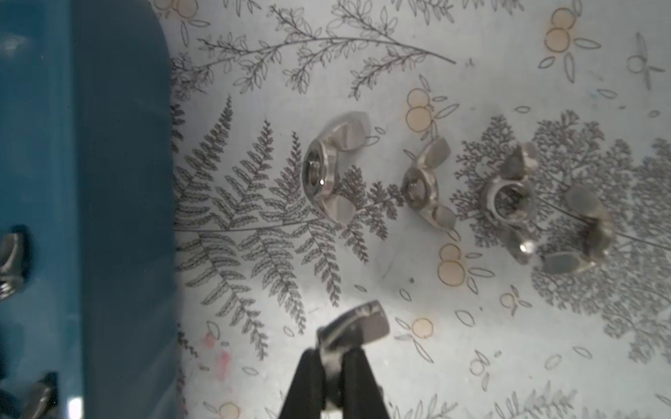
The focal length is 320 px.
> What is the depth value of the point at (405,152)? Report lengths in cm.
12.9 cm
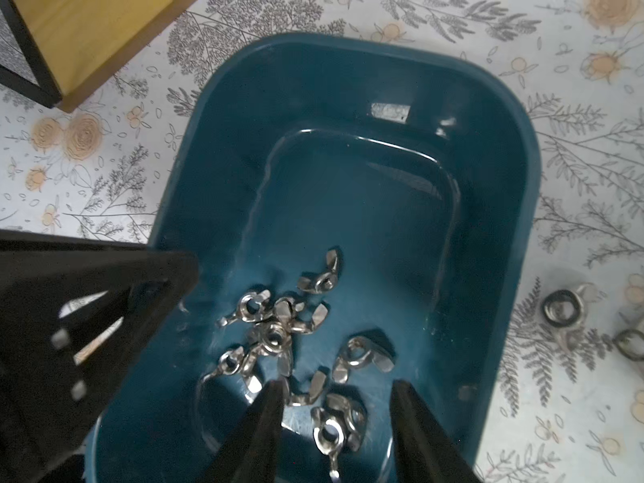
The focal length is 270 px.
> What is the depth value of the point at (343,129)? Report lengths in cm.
18.9 cm
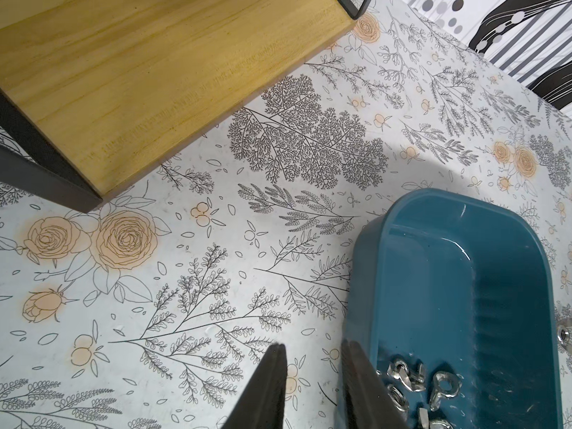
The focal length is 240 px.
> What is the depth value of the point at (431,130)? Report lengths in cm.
25.6 cm
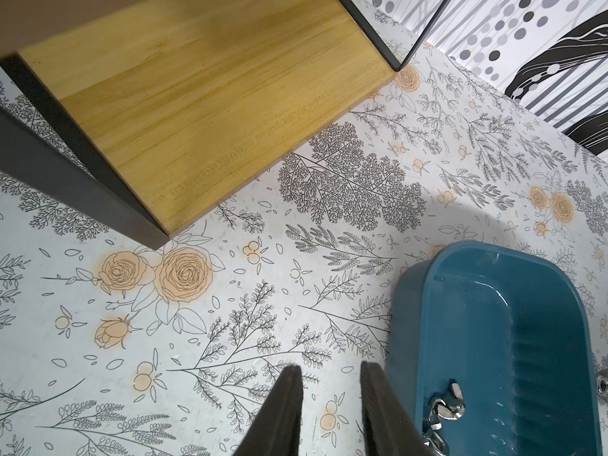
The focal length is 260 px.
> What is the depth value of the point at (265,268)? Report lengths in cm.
21.6 cm
